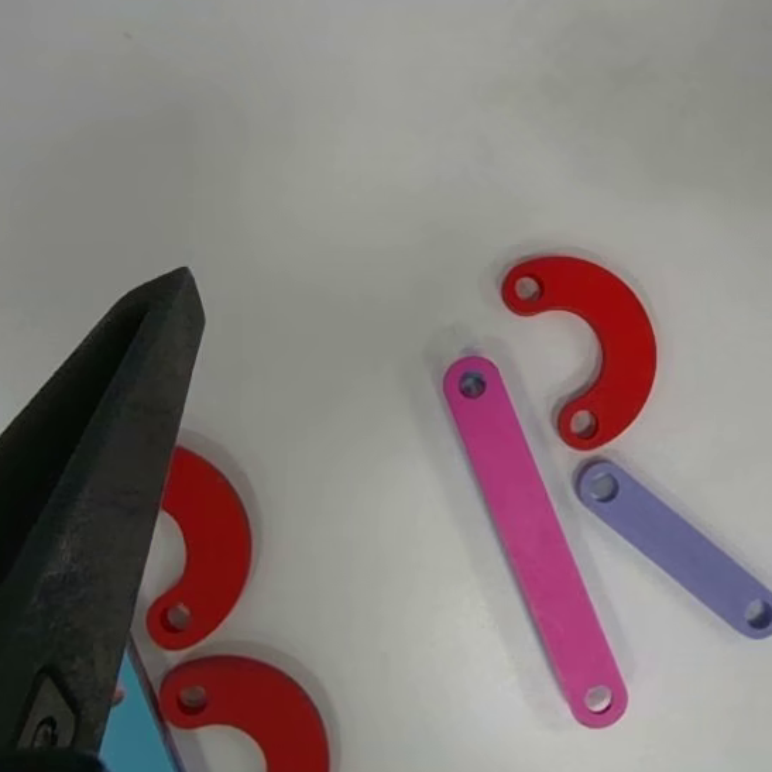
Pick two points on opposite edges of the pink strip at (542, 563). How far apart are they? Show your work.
True size ≈ 13.1 cm
Edges: (461, 361), (607, 725)
Apparent size = sqrt((607 - 461)^2 + (725 - 361)^2) = 392 px
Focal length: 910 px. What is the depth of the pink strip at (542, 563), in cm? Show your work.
Depth = focal length * true size / apparent size = 910 * 13.1 / 392 = 30.4 cm
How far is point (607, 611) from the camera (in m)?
0.317
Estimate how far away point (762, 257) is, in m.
0.333
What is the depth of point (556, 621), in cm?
30.3
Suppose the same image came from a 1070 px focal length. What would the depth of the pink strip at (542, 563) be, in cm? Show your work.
Depth = focal length * true size / apparent size = 1070 * 13.1 / 392 = 35.8 cm
